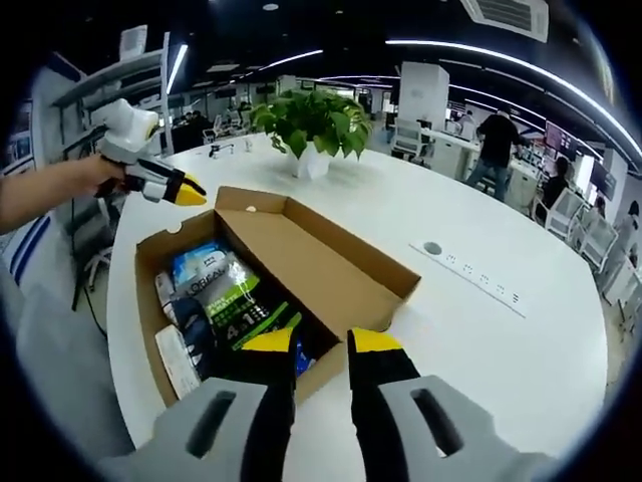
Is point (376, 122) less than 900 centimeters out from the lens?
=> Yes.
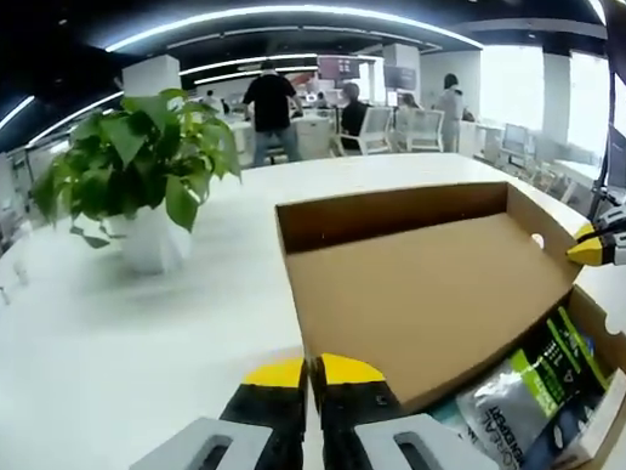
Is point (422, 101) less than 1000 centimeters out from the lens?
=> Yes.
